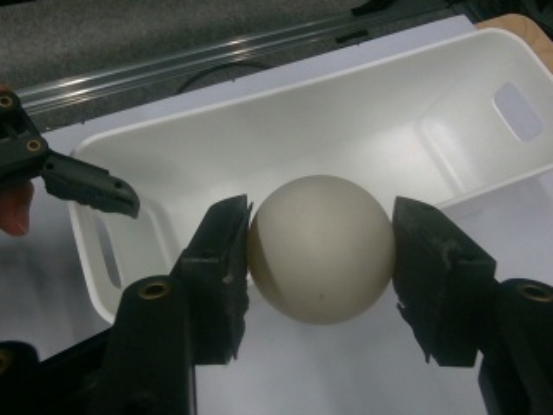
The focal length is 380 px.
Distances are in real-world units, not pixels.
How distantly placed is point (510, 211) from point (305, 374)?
0.669 ft

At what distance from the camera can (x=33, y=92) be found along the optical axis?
3.477ft

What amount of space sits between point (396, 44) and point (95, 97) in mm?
1020

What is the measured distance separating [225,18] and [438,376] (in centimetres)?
127.1

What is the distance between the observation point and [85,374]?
0.064 m

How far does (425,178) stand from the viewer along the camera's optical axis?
297 millimetres

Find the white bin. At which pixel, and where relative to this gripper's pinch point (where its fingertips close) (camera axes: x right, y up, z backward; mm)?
(332, 130), offset (30, 62, -158)

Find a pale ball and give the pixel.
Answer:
(320, 249)

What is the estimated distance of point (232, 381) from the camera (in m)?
0.236

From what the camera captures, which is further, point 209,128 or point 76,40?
point 76,40

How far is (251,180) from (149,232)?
8.2 centimetres

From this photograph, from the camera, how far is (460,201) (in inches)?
7.42

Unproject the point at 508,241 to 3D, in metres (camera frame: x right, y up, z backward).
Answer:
(0.178, -0.026, -0.284)

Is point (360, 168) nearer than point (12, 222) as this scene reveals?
No

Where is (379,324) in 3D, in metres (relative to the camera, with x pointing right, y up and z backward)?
(0.070, -0.079, -0.255)

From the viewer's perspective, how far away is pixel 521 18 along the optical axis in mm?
408

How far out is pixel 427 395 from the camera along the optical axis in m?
0.240

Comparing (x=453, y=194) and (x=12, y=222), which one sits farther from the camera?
(x=453, y=194)

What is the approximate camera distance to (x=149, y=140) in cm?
20.3
